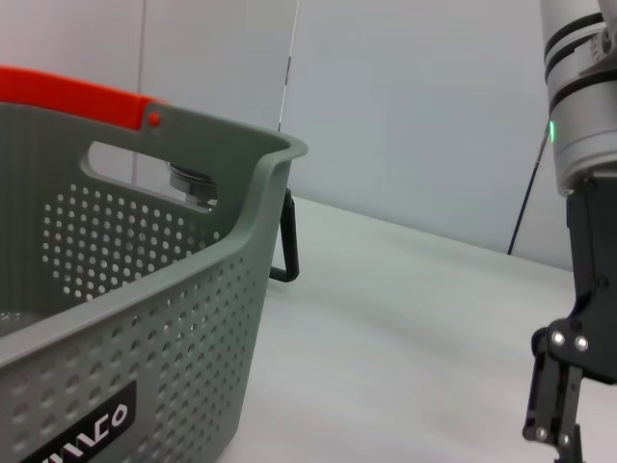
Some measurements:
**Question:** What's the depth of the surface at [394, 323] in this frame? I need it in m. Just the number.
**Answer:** 0.577

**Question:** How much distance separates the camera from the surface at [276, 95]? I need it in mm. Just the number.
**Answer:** 926

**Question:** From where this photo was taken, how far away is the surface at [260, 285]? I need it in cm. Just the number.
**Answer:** 33.4

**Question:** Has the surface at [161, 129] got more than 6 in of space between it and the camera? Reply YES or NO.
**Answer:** YES

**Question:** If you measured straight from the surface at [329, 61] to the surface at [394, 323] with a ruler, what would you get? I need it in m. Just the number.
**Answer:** 0.483

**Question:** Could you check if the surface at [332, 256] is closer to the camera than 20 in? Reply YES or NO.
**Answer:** NO

